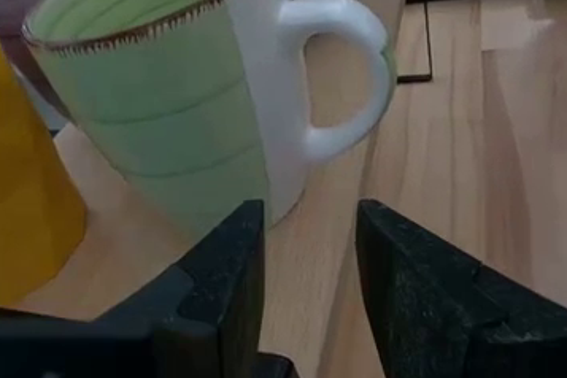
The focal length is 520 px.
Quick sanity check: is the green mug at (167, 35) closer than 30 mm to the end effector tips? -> nope
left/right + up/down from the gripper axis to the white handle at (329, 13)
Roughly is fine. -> 1 cm right / 4 cm up
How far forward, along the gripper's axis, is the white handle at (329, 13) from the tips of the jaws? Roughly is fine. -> 6 cm
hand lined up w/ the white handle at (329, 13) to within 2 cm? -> nope
